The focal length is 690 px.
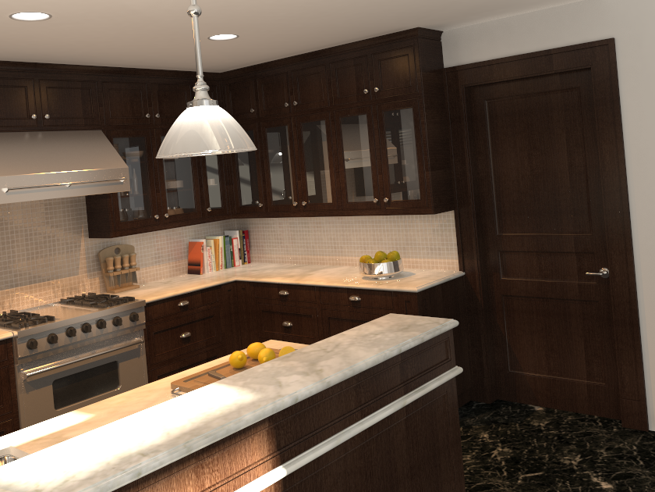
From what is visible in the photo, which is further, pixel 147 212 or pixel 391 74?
pixel 147 212

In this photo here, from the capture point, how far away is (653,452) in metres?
4.00

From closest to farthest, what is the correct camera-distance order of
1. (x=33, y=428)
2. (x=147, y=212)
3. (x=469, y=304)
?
(x=33, y=428), (x=469, y=304), (x=147, y=212)

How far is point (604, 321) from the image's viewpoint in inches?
174

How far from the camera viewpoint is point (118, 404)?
2.67 metres

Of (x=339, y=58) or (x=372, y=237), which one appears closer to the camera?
(x=339, y=58)

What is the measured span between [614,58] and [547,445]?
230cm

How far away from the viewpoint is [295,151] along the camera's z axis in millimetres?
5334

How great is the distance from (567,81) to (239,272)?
2.94 meters

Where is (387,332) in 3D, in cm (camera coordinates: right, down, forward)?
(23, 32, 265)

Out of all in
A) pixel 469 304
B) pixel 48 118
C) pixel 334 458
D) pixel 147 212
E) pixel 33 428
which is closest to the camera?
pixel 334 458

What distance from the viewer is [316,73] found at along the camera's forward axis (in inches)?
201

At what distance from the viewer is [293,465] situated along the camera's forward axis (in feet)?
6.71

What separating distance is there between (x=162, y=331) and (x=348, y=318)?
4.41ft

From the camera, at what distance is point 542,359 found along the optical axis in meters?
4.75

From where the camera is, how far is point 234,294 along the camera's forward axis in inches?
217

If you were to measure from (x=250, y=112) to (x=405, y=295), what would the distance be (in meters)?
2.11

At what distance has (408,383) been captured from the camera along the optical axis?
2538mm

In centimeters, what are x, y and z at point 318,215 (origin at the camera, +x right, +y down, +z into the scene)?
(-7, -23, 529)

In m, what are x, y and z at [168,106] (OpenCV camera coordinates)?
(-1.27, -1.10, 5.35)

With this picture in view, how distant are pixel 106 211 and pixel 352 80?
203cm

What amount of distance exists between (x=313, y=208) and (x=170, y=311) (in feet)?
4.29

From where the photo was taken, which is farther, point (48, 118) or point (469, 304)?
point (469, 304)
